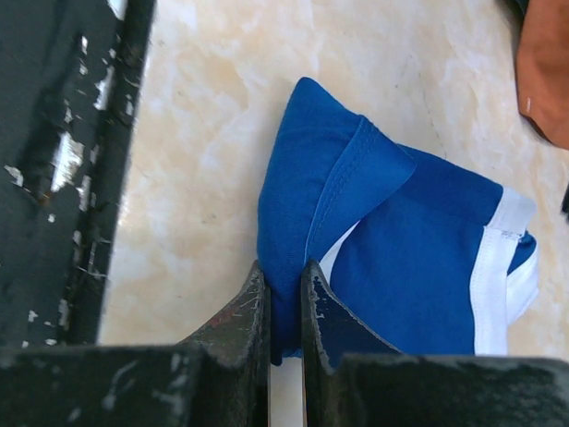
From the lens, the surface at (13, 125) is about 5 inches away.
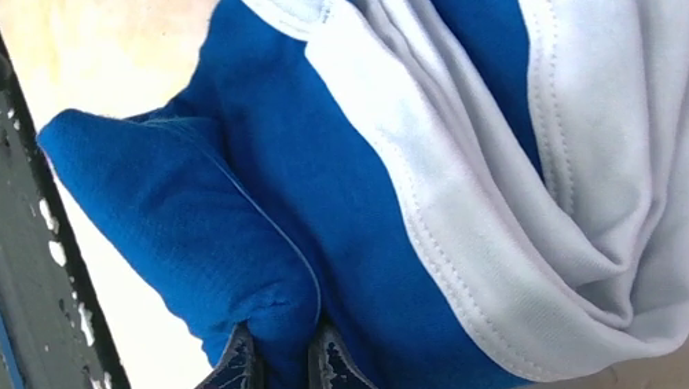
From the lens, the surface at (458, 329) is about 4 inches away.
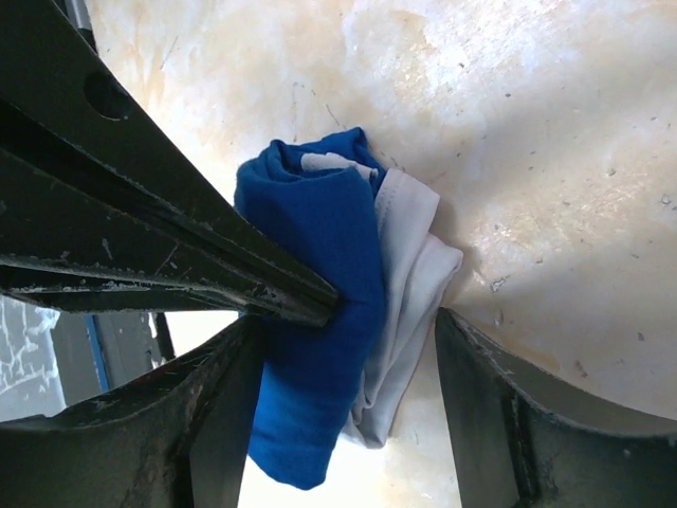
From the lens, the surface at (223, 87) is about 8 inches away.
